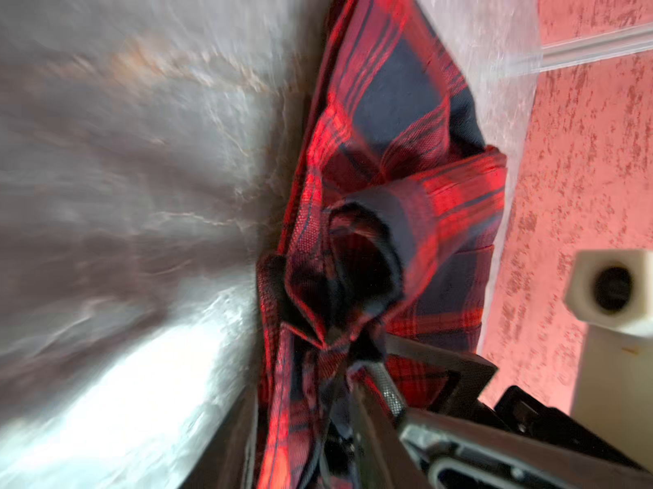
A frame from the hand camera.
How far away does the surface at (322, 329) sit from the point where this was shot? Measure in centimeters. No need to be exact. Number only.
13
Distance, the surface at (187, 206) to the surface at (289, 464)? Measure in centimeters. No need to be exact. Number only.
12
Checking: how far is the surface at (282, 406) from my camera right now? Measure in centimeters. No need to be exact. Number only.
12
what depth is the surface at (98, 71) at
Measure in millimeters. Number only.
76
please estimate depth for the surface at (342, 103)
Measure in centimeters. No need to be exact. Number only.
12
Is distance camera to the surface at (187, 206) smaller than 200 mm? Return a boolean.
True
